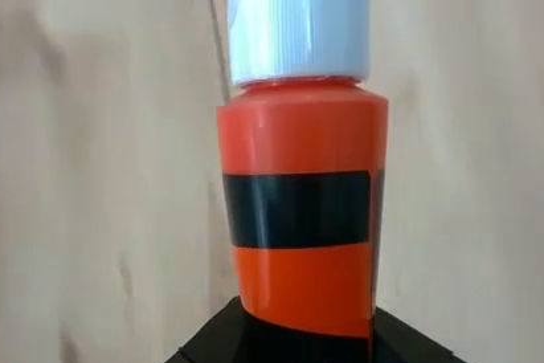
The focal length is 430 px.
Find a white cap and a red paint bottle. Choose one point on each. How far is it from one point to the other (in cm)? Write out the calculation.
White cap: at (298, 37), depth ≈ 7.2 cm
Red paint bottle: at (302, 239), depth ≈ 7.7 cm
Offset in the image plane ≈ 3.4 cm
Depth offset = 7.7 − 7.2 = 0.5 cm
Distance = √(offset in the image plane² + depth offset²) = √(3.4² + 0.5²) = 3.4 cm
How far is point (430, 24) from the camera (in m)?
0.19
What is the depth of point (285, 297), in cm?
8.0
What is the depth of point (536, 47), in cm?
18.0
